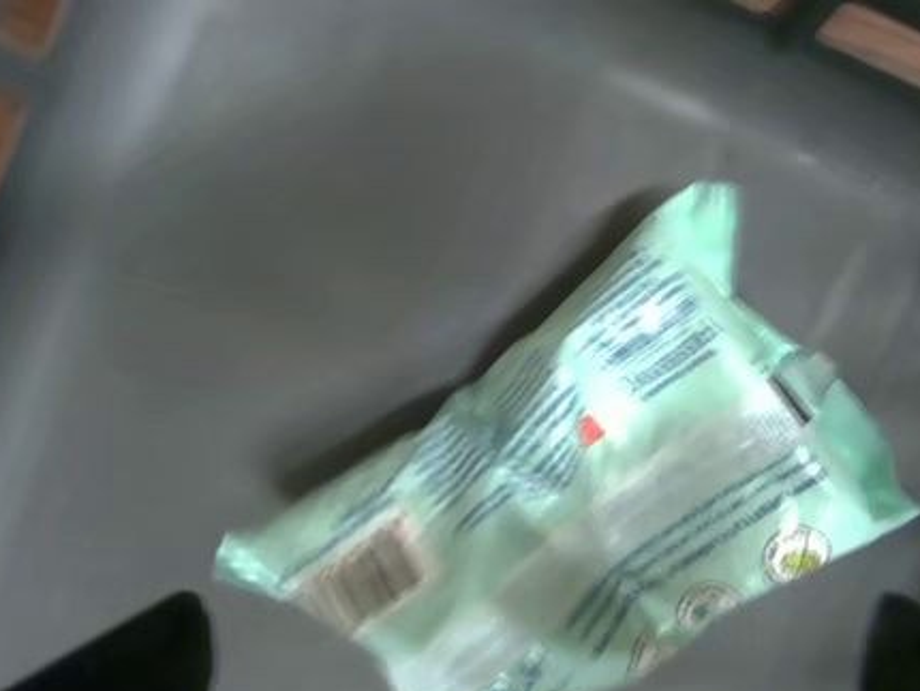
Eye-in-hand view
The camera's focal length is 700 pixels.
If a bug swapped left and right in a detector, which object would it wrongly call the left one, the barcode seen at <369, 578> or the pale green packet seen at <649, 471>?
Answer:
the pale green packet
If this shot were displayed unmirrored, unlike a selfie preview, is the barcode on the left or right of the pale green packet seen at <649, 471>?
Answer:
left
